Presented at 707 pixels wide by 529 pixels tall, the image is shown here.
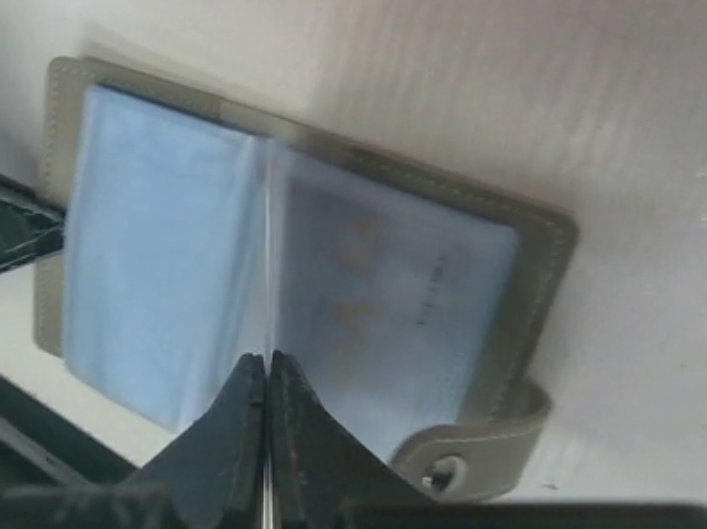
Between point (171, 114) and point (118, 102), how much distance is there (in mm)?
19

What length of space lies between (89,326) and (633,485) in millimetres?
164

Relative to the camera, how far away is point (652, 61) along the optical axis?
0.15 m

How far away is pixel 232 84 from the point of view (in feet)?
0.65

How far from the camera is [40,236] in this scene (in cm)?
21.5

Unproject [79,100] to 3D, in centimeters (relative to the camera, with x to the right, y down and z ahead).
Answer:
(-8.7, -5.2, 21.4)

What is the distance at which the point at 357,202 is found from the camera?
7.09 inches

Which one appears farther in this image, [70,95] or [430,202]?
[70,95]

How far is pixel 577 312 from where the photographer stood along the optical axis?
0.17 m

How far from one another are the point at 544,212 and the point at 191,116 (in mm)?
97

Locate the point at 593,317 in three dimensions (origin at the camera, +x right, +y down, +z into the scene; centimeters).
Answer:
(5.5, 1.3, 16.8)

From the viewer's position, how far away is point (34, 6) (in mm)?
222

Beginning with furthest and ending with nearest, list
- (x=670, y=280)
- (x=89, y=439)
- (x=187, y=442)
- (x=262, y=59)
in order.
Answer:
(x=89, y=439) → (x=262, y=59) → (x=670, y=280) → (x=187, y=442)

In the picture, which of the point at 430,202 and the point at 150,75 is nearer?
the point at 430,202

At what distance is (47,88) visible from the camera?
220 mm

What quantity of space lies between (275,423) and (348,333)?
0.277 feet

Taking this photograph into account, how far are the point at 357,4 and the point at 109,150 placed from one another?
84 mm

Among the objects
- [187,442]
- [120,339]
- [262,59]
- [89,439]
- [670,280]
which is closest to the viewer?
[187,442]

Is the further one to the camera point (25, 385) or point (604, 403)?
point (25, 385)

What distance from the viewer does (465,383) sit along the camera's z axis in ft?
0.58

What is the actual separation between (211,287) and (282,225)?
0.03m

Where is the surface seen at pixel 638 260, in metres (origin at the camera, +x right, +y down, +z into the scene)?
(0.063, -0.001, 0.162)

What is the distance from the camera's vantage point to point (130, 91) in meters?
0.21
